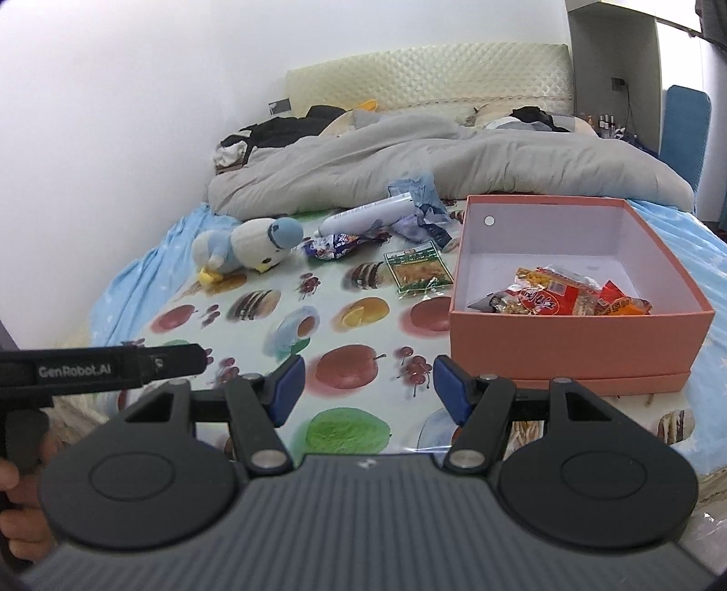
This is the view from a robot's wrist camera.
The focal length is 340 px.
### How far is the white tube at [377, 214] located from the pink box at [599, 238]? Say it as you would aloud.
forty-six centimetres

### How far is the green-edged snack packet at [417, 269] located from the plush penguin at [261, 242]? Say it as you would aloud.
thirty-one centimetres

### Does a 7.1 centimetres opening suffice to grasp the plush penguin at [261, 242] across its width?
no

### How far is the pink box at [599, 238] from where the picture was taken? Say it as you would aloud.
fifty-two centimetres

